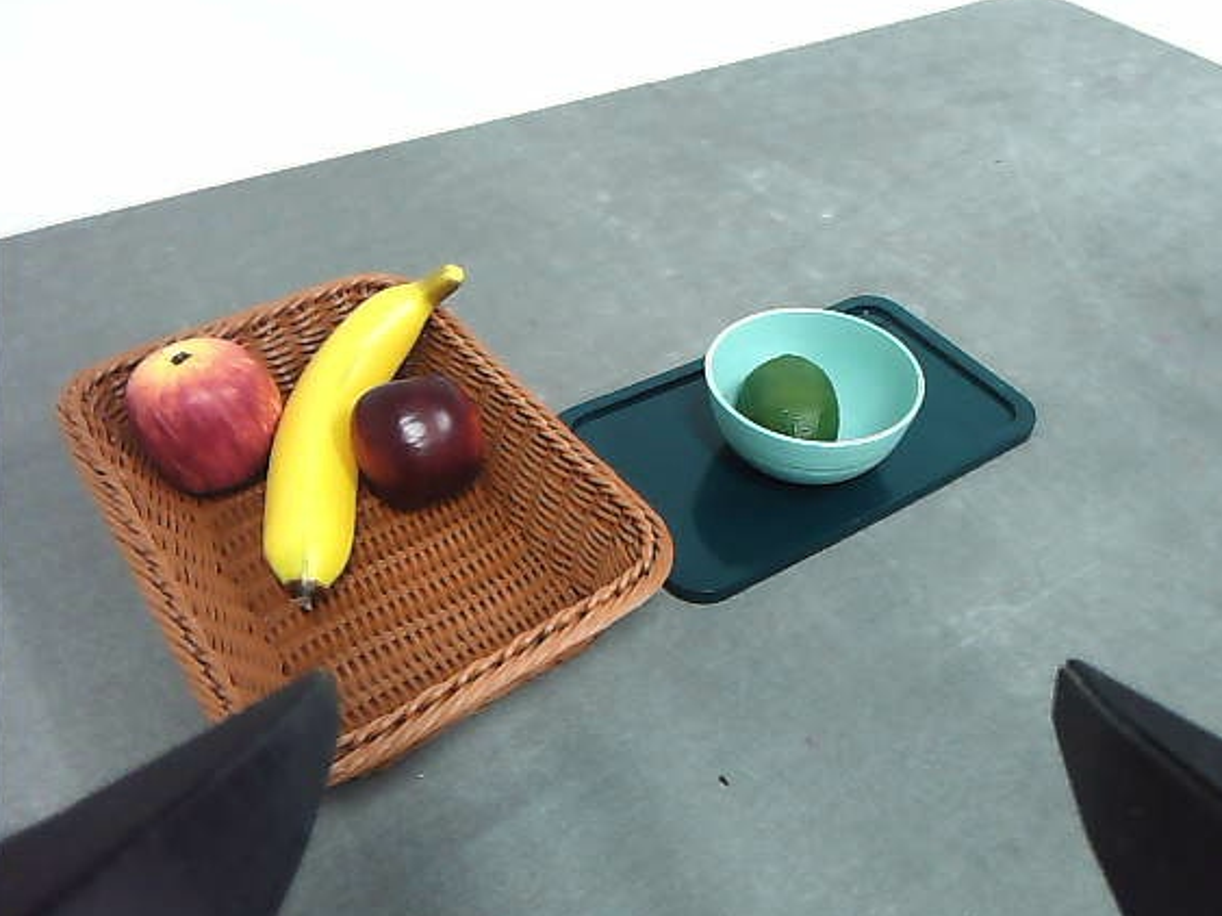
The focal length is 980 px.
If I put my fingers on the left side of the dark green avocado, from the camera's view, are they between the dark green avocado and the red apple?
yes
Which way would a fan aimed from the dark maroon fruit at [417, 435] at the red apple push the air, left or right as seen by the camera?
left
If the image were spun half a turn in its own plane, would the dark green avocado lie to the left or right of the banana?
left
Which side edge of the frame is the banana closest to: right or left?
left
